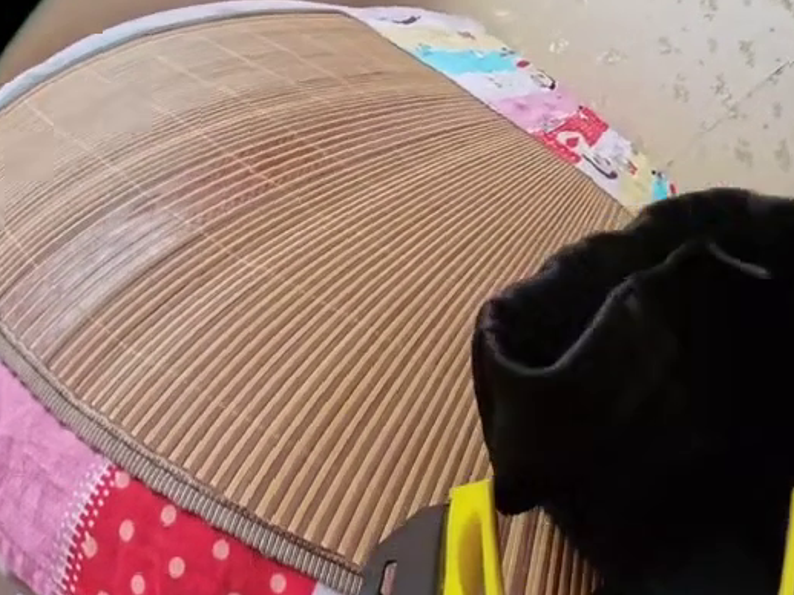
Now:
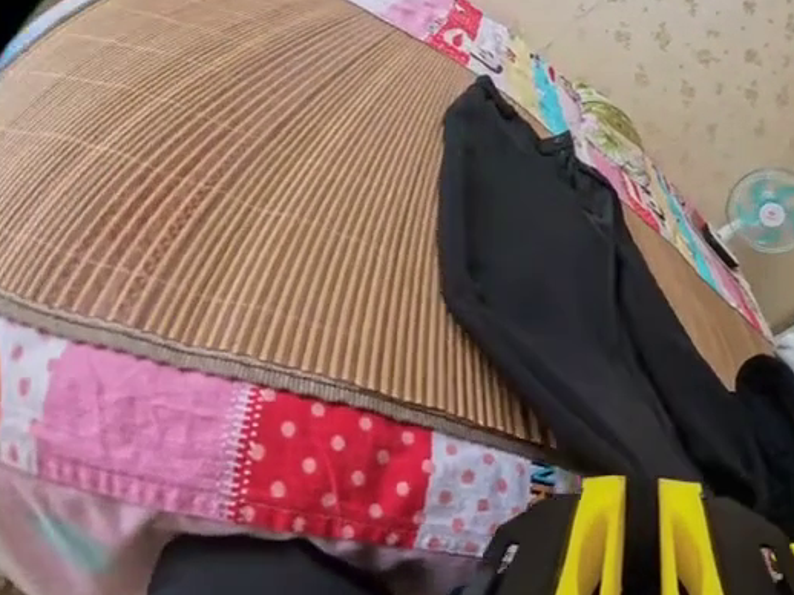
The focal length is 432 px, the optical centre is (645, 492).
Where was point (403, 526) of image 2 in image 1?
out of view
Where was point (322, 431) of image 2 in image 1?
[164, 545]
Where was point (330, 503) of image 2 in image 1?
out of view
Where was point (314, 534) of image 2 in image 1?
out of view
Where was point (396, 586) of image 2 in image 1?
out of view
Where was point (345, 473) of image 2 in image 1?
out of view
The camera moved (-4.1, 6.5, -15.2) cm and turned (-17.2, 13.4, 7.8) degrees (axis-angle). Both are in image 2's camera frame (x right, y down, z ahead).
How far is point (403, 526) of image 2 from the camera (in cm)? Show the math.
Match in image 1: out of view, so can't triangulate
Depth by eye ≈ 27.7 cm
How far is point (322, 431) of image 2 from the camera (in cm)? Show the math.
Match in image 1: (164, 545)
Lens distortion: too large to triangulate
Depth by eye ≈ 22.6 cm
